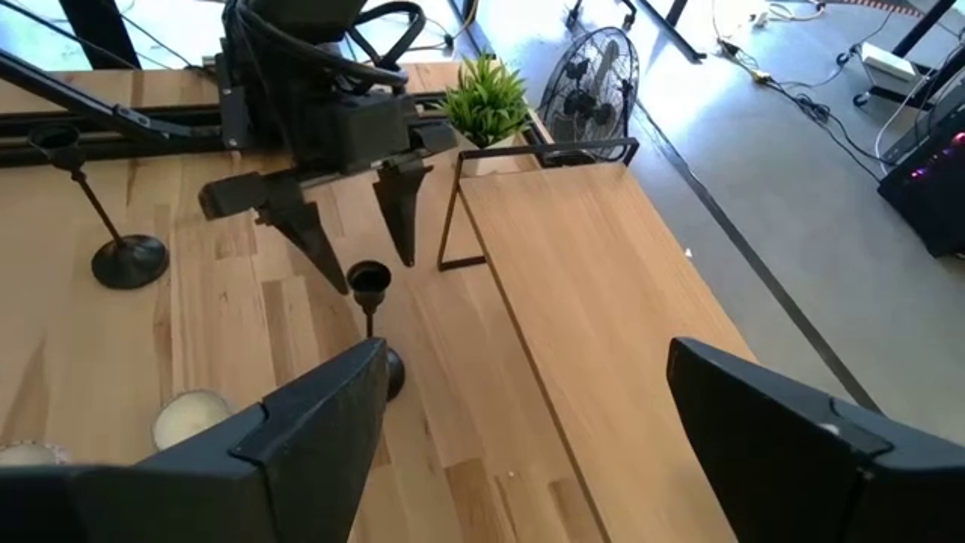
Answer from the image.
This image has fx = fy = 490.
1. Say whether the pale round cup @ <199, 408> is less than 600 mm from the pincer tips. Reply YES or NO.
YES.
